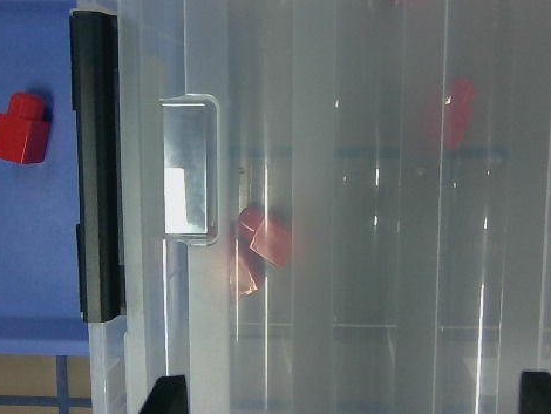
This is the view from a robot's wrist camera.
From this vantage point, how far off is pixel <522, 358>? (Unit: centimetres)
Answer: 25.4
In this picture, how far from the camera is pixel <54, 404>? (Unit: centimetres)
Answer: 52.3
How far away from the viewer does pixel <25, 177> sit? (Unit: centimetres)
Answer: 49.1
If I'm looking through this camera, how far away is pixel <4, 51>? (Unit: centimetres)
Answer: 47.6
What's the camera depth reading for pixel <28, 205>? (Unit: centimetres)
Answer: 49.5
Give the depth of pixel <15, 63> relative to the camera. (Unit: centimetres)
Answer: 47.7
